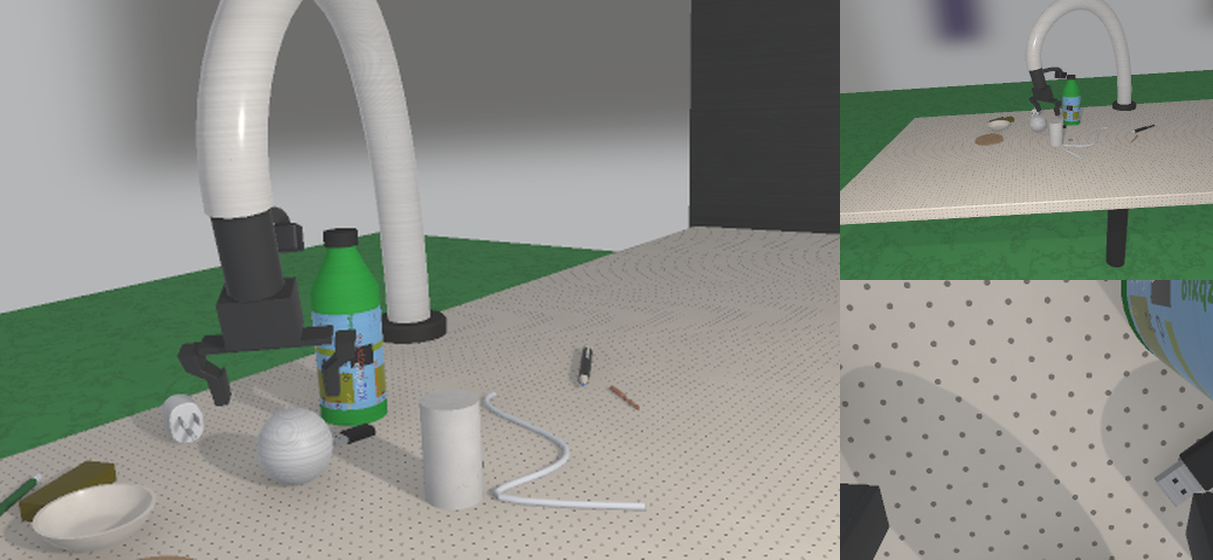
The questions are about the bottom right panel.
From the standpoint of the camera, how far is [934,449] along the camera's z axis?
0.16 metres

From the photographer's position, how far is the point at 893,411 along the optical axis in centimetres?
16.1

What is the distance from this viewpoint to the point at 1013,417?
0.517 feet

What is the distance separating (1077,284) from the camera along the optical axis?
0.14 meters

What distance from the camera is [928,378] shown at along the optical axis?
6.14 inches

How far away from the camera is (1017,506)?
0.550ft

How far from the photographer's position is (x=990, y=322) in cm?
14.9

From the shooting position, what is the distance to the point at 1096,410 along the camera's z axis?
0.15 m

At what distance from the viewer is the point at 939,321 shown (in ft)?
0.49
